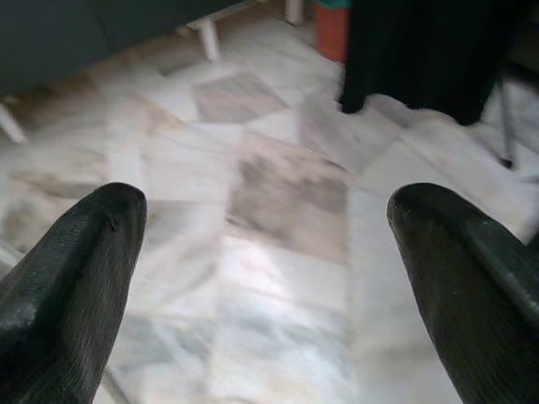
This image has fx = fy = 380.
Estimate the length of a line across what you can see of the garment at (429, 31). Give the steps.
Real span ≈ 32.6 cm
Edge pixels: (350, 24), (509, 40)
Span in the image = sqrt((509 - 350)^2 + (40 - 24)^2) = 160 px
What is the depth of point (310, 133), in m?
1.110
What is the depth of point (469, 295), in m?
0.069
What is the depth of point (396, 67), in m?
0.898
